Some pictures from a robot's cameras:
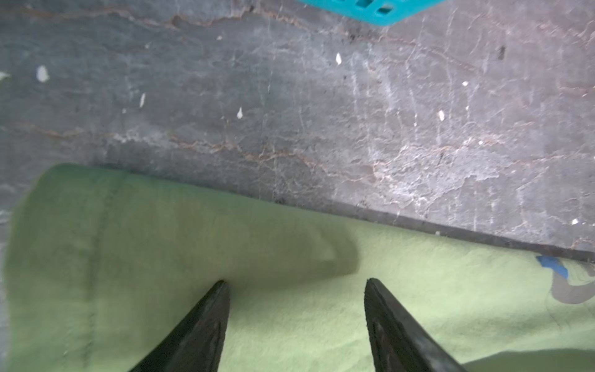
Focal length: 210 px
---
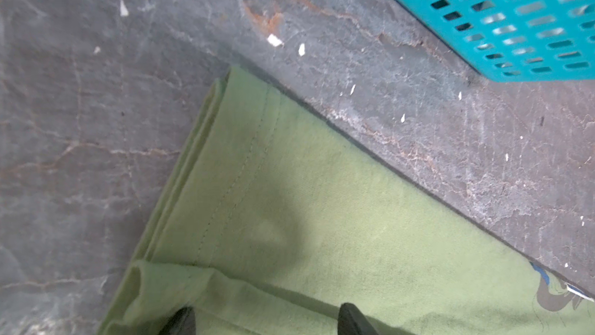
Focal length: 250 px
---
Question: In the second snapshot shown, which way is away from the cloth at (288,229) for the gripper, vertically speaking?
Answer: down

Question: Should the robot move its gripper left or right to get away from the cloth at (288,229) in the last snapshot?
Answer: left

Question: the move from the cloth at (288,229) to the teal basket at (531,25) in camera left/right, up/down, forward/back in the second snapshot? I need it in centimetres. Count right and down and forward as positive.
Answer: 12, -9, 1

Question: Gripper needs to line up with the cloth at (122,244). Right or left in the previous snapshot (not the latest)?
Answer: left

